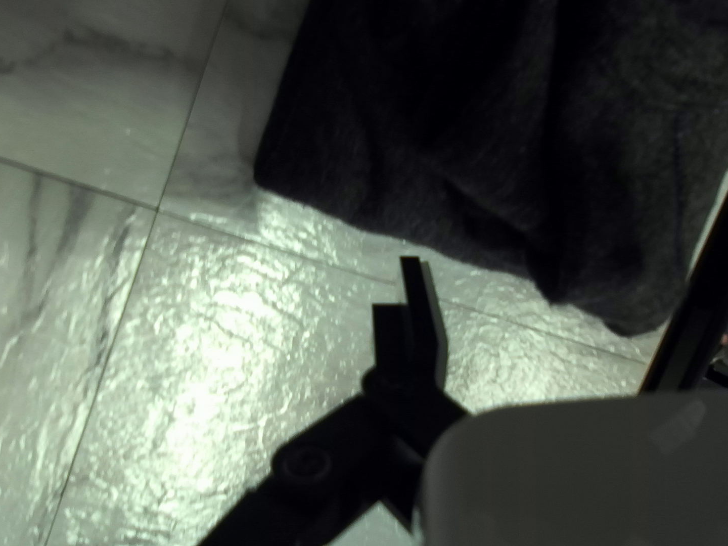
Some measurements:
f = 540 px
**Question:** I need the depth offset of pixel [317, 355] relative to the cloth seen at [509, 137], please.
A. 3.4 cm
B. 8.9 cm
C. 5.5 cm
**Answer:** C

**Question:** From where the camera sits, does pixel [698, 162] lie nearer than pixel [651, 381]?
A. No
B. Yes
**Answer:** B

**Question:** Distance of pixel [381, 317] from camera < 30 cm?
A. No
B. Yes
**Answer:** B

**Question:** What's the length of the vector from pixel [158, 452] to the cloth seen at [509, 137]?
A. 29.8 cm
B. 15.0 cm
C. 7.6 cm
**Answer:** B

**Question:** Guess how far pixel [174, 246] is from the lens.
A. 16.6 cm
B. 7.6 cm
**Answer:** A

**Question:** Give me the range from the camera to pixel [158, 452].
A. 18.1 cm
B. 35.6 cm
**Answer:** A

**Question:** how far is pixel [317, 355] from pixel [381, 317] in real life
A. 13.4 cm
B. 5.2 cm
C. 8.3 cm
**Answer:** C

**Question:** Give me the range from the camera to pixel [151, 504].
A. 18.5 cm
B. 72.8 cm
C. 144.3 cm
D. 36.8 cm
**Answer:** A

